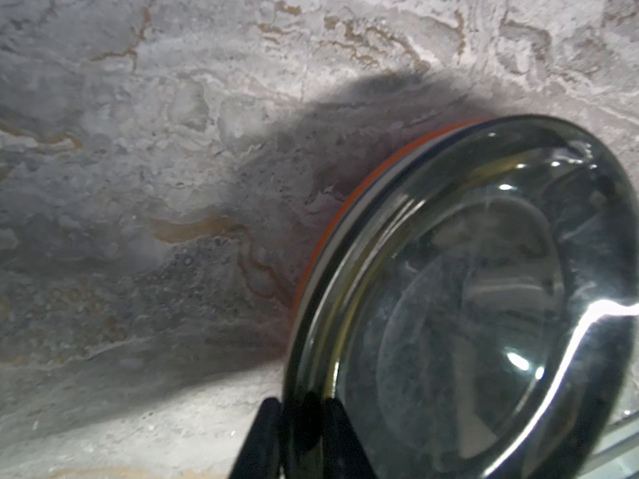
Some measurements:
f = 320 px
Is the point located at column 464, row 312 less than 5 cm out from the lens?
No.

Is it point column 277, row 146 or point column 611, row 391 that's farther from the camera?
point column 611, row 391

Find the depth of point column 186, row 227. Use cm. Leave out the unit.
10.5

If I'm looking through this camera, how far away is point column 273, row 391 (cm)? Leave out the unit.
12.8

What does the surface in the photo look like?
Grey marbled stone with brownish veins

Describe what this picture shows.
A shiny, round, dish-like object with an orange edge on its far side sits on a grey, stone-patterned surface, with dark gripper tips at the bottom of the view.

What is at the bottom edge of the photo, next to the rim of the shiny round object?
The dark gripper tips

